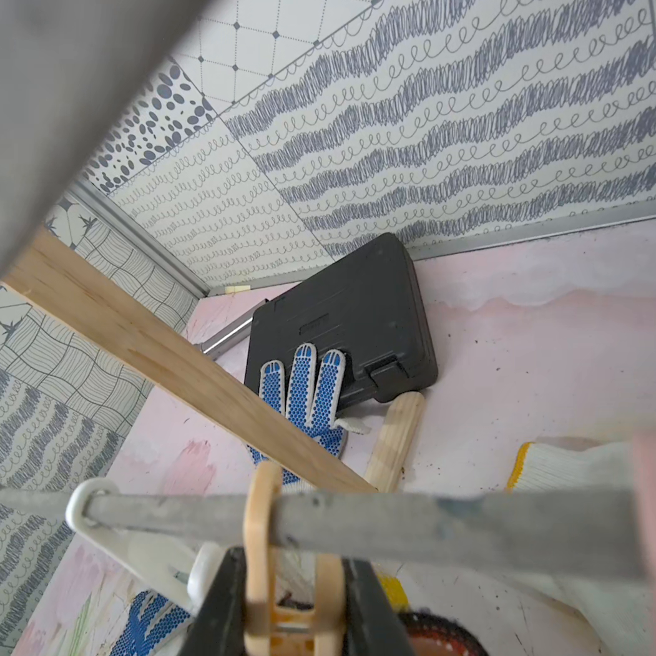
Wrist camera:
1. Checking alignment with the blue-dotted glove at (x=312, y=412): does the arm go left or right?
Looks like right.
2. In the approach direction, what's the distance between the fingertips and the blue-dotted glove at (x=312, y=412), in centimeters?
I'd say 30.7 centimeters.
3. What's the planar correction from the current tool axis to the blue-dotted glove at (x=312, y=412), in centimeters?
Move 2.4 centimeters to the right and 18.9 centimeters down.
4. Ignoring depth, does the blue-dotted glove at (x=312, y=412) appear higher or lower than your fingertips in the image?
In the image, the blue-dotted glove at (x=312, y=412) appears higher than the fingertips.
